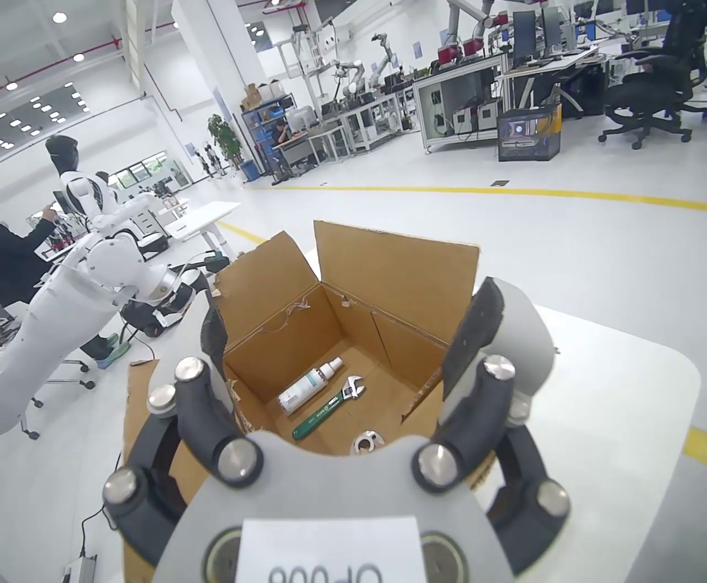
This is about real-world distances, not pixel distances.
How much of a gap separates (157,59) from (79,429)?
6.986 metres

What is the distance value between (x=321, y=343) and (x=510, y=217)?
6.211ft

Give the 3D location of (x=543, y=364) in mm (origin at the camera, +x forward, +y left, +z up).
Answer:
(76, -62, -24)

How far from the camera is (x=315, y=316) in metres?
0.537

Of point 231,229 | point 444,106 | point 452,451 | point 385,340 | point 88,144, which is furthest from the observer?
point 88,144

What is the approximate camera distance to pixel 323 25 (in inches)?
202.91

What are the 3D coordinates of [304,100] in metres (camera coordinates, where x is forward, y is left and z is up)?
(5.729, 0.759, 4.066)

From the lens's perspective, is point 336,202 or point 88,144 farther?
point 88,144

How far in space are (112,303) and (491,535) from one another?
56.5cm

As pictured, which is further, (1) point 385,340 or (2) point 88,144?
(2) point 88,144

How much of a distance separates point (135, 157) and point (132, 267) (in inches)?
277.17

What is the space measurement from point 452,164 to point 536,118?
3.143 ft

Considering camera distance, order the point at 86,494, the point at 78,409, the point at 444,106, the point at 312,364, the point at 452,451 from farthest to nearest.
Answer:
the point at 444,106 → the point at 78,409 → the point at 86,494 → the point at 312,364 → the point at 452,451

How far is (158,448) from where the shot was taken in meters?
0.072

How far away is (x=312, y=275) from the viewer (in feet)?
1.691

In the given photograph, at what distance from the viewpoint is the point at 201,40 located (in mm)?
4264

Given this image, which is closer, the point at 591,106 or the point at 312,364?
the point at 312,364

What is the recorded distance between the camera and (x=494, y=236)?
1738mm

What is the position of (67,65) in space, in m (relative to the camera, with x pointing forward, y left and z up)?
(4.429, 5.088, 4.146)

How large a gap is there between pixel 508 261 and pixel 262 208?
3.943 m

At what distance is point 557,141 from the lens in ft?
7.172

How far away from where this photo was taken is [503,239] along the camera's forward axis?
167.4 cm

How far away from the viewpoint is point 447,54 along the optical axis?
9.713 feet
